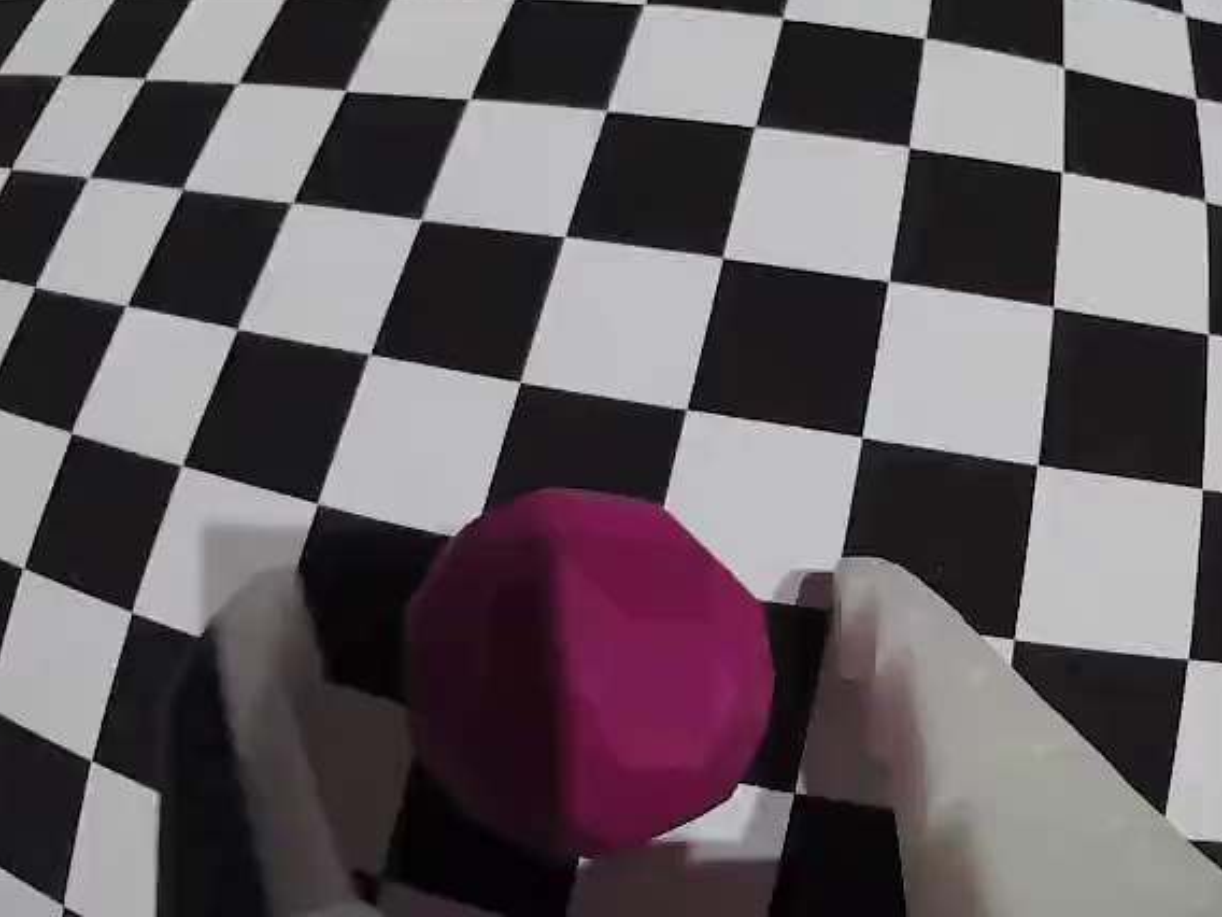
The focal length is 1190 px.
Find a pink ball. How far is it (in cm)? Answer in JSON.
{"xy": [592, 657], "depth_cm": 9.1}
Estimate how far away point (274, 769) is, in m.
0.116
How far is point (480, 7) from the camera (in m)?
0.164
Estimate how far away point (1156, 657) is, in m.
0.118
